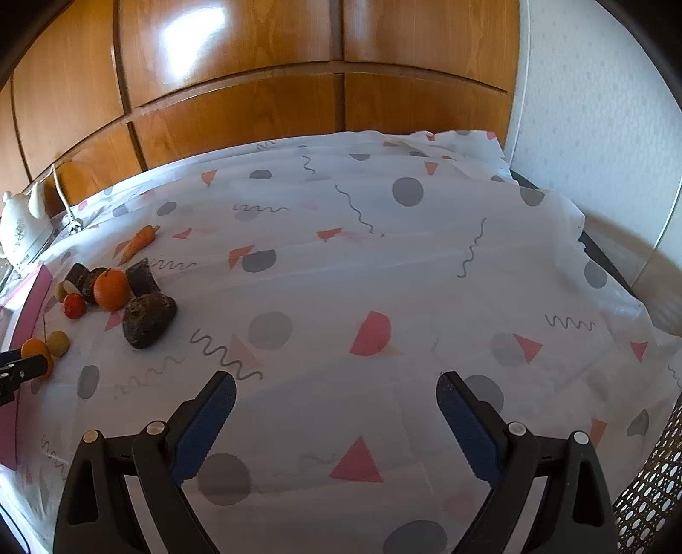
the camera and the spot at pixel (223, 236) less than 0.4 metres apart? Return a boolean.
True
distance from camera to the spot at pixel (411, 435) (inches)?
Roughly 4.7 inches from the viewpoint.
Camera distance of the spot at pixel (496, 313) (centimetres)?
17.2 centimetres from the camera.
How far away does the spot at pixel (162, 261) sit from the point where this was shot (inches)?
Estimated at 9.0 inches.
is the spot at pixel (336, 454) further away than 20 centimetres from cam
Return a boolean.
False
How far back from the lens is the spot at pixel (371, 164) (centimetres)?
30.5 centimetres from the camera.
